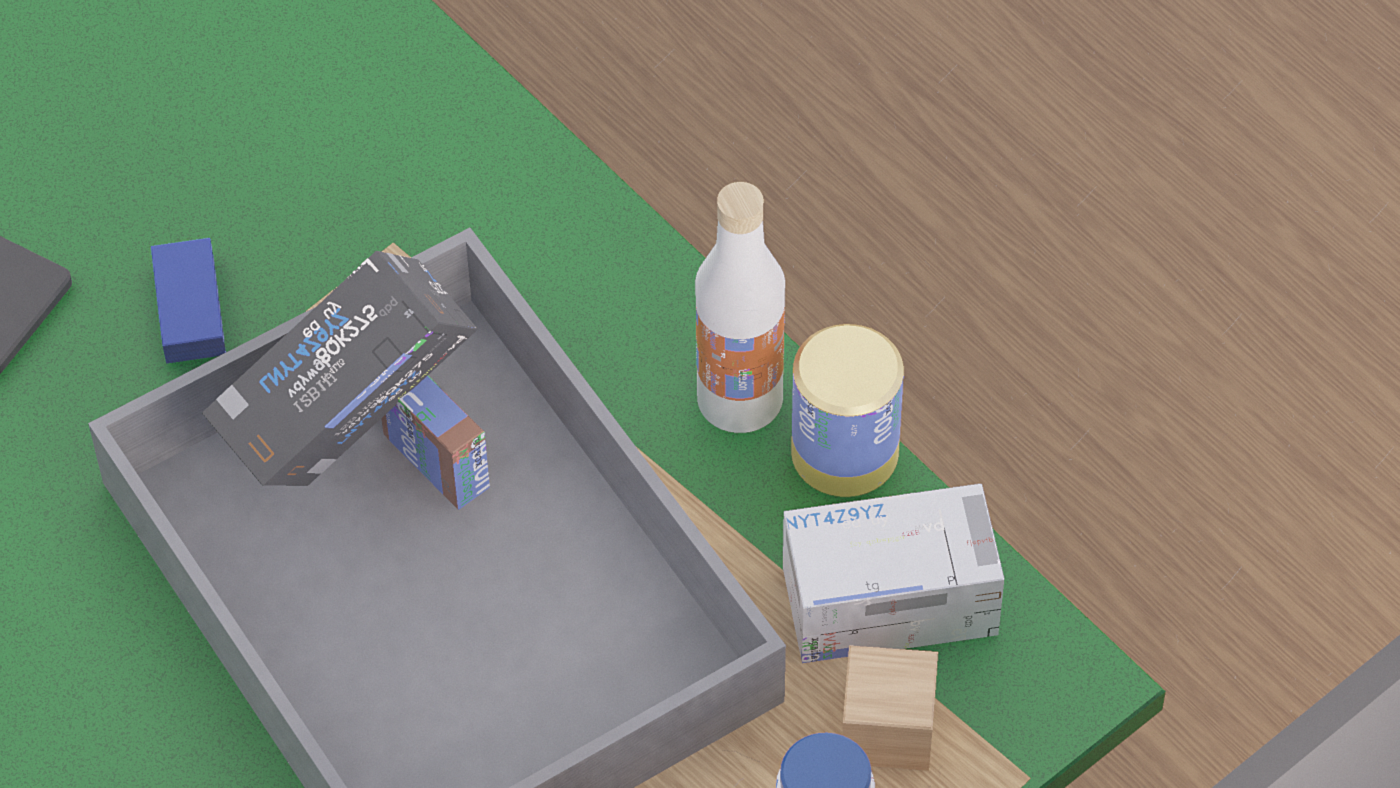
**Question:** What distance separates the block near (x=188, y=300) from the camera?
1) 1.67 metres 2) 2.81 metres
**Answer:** 2

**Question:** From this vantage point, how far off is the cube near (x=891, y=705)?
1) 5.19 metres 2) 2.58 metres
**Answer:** 2

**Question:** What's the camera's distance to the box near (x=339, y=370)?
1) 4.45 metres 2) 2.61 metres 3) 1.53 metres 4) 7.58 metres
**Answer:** 2

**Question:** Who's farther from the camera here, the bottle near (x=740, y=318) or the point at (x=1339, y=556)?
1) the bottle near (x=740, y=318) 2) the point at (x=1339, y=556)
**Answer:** 2

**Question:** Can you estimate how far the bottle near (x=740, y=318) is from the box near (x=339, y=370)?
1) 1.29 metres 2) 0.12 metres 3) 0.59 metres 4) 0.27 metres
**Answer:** 4

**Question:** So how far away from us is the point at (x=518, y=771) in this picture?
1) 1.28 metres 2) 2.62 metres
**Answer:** 2

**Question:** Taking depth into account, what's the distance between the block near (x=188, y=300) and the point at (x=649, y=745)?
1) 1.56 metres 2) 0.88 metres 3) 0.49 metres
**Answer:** 3

